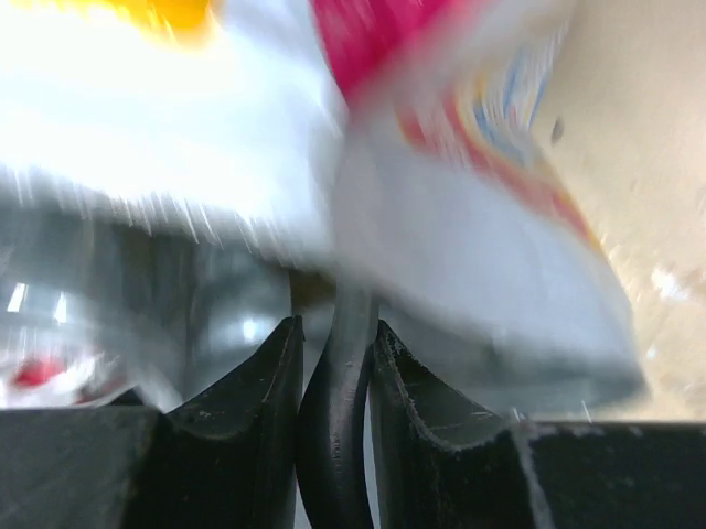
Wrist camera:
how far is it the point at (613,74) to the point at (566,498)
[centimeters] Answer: 27.9 centimeters
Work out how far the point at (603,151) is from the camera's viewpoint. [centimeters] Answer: 27.0 centimeters
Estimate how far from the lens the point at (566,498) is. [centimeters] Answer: 3.0 centimeters
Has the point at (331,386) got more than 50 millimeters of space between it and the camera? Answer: Yes
